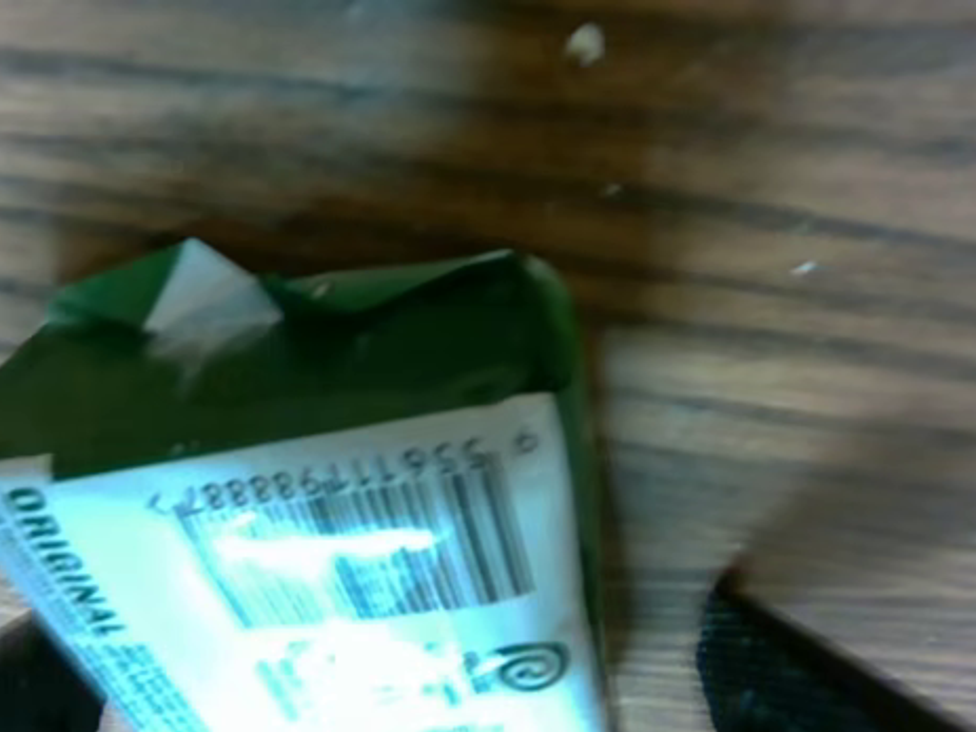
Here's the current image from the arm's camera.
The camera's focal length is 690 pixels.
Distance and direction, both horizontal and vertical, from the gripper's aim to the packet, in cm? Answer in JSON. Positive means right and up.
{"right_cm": -1.0, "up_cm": 4.3}
